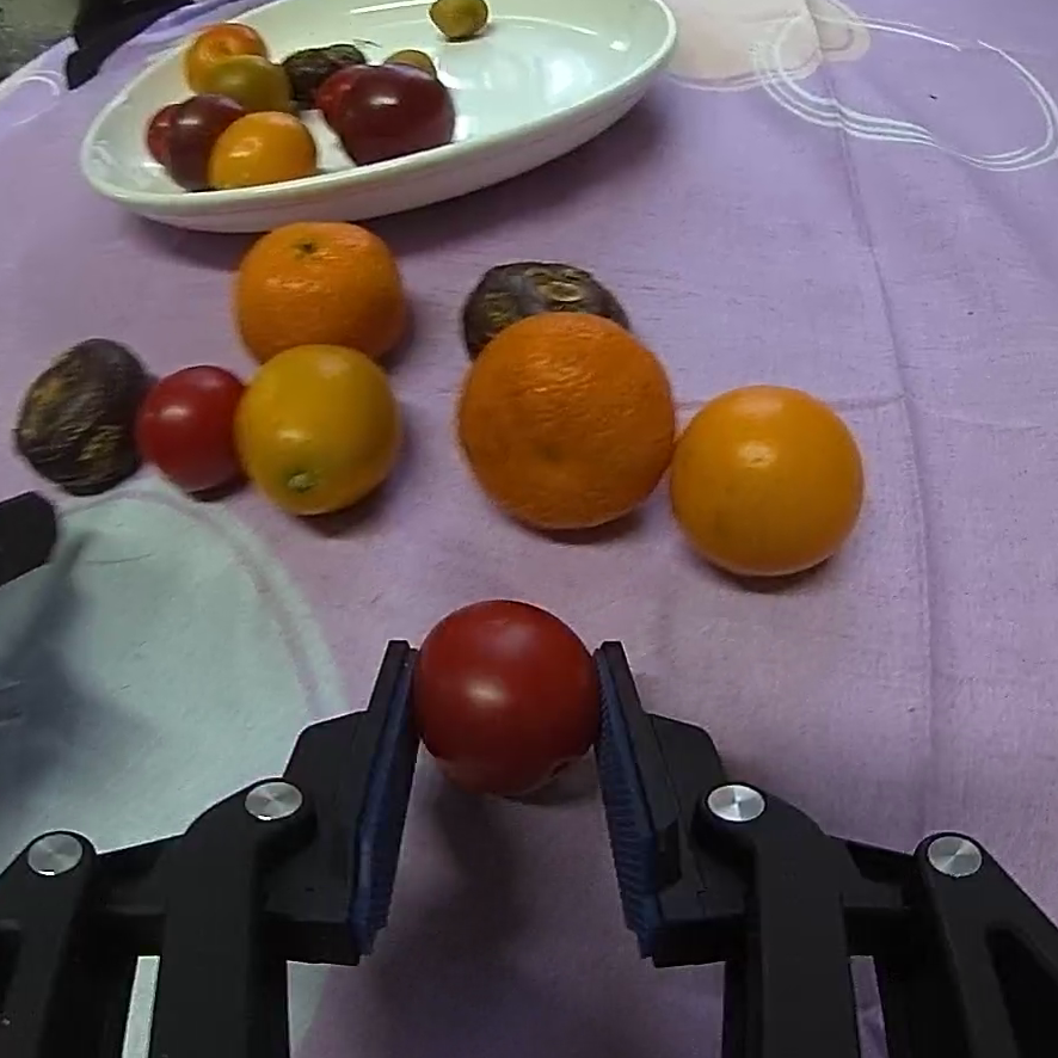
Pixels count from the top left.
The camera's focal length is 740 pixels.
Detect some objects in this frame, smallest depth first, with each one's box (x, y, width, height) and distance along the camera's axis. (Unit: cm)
- yellow-orange round fruit: [670, 386, 193, 191], 12.4 cm
- yellow-orange round fruit: [457, 314, 218, 216], 13.3 cm
- yellow-orange round fruit: [234, 345, 167, 171], 14.5 cm
- dark brown wrinkled fruit: [14, 339, 138, 157], 16.7 cm
- yellow-orange round fruit: [233, 222, 174, 139], 16.9 cm
- dark brown wrinkled fruit: [462, 262, 167, 95], 17.6 cm
- yellow-orange round fruit: [205, 112, 111, 78], 21.3 cm
- dark red fruit: [325, 64, 130, 101], 21.4 cm
- green olive: [202, 55, 92, 57], 25.7 cm
- dark brown wrinkled fruit: [282, 44, 85, 65], 27.6 cm
- yellow-orange round fruit: [182, 23, 85, 70], 29.1 cm

